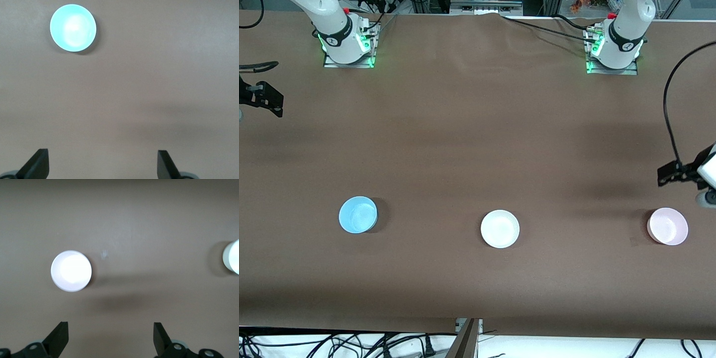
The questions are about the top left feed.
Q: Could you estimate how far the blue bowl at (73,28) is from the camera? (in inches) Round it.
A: Depth: 20 in.
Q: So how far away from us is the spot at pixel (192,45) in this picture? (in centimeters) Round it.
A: Around 55 cm.
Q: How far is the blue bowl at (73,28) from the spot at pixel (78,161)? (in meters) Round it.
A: I get 0.41 m.
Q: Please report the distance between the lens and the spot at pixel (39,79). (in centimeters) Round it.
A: The camera is 54 cm from the spot at pixel (39,79).
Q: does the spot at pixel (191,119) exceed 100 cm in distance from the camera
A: no
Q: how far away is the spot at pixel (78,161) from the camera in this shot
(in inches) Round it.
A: About 23 in.
